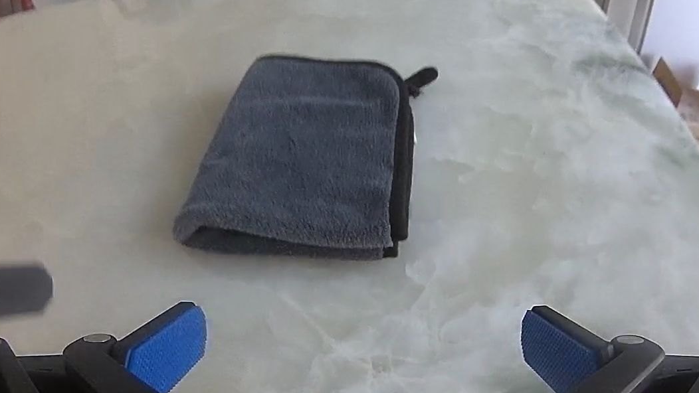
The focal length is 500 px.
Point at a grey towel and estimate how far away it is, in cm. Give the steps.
Pixel: (304, 170)
Edges: (210, 145), (411, 173)
Apparent size = √((411 − 210)² + (173 − 145)²) = 203 px
Physical size ≈ 14.2 cm
Depth = focal length × physical size ÷ apparent size = 500 × 14.2 ÷ 203 = 35.0 cm
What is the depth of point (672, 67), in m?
1.209
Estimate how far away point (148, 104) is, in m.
0.430
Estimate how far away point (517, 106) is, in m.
0.405
